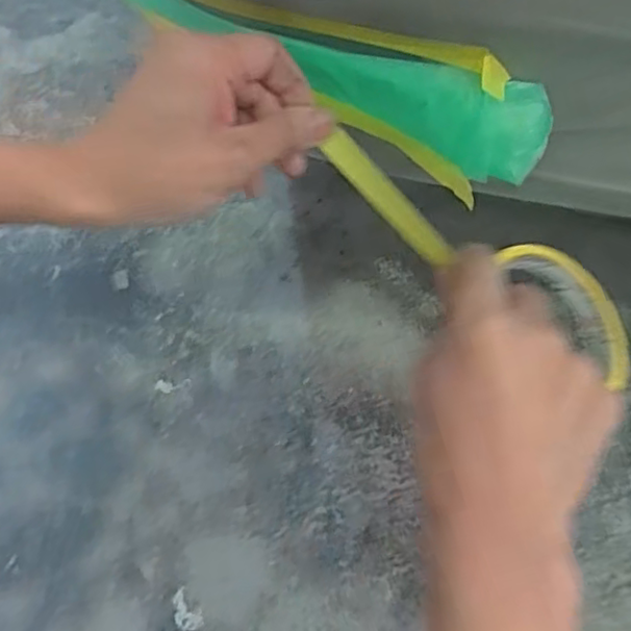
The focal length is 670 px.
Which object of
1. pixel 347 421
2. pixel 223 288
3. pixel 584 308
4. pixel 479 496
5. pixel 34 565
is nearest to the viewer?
pixel 479 496

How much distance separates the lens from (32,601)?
0.593 metres

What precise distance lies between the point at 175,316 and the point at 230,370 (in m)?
0.095

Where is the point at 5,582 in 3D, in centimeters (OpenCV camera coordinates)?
(-25.8, 21.6, 59.7)

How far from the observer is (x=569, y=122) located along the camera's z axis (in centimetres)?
34.5

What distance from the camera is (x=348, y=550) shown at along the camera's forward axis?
2.071 feet

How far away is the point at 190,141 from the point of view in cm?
28.7

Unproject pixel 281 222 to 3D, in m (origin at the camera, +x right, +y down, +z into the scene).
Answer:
(-0.045, -0.125, 0.870)

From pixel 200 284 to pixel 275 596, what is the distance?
13.32 inches

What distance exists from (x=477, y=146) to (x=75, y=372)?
52.5cm

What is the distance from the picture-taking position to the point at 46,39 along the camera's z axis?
108.5 centimetres

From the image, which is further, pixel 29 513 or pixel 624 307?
pixel 624 307

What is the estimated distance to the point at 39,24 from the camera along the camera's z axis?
113.2 cm

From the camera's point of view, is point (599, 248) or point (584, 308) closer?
point (584, 308)

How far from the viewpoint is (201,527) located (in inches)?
24.93

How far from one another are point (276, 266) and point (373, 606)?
37.7 centimetres

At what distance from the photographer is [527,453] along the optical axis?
294 mm

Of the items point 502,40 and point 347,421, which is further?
point 347,421

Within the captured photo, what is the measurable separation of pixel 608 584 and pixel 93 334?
21.49 inches

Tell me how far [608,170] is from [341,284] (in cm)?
45.5

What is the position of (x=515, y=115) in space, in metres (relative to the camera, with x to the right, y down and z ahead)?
(0.098, -0.099, 0.320)

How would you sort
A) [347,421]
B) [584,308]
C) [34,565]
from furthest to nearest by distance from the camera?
[347,421] > [34,565] > [584,308]

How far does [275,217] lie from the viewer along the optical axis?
34.43 inches
